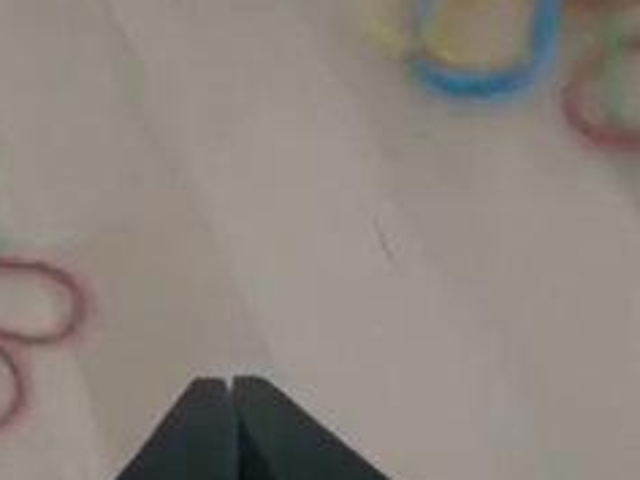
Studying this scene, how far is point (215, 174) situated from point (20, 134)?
56 millimetres

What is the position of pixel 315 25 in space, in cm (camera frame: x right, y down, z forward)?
(-0.2, -5.9, 25.0)

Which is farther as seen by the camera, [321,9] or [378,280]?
[321,9]

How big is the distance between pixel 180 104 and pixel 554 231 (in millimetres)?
101

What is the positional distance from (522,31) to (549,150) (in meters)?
0.04

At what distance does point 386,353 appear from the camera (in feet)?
0.72

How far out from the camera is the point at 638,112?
244 mm

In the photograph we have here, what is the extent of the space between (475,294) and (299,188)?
51 mm

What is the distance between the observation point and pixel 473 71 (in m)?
0.25

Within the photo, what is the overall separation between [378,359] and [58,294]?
82 mm

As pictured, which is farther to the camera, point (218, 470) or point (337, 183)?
point (337, 183)

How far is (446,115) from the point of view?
0.24 m

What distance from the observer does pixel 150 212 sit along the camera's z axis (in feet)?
0.75

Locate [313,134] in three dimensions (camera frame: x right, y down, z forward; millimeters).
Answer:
(-3, -28, 239)

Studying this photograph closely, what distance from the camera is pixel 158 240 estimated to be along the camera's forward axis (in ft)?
0.74

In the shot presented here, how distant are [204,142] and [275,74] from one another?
2.7 centimetres

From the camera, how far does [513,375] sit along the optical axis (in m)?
0.22

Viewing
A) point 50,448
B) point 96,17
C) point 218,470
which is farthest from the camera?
point 96,17

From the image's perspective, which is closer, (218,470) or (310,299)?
(218,470)

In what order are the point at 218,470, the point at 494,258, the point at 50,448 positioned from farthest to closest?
the point at 494,258
the point at 50,448
the point at 218,470

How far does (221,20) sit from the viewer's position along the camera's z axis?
250 mm

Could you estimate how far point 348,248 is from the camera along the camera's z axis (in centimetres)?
22.8

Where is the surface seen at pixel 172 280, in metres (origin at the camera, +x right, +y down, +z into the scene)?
(-0.038, 0.010, 0.223)
